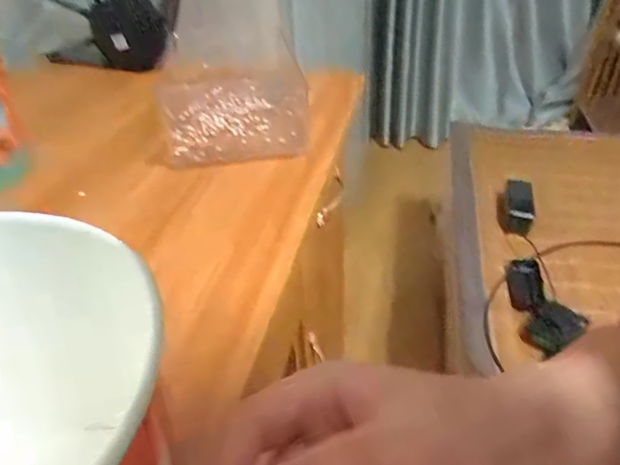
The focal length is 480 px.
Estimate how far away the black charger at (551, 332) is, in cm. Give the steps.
Edge pixels: (580, 313), (544, 357)
Real size ~ 8.9 cm
Size in pixels = sqrt((580 - 544)**2 + (357 - 313)**2) = 57 px
Distance = focal length * real size / size in pixels = 480 * 8.9 / 57 = 74.9 cm
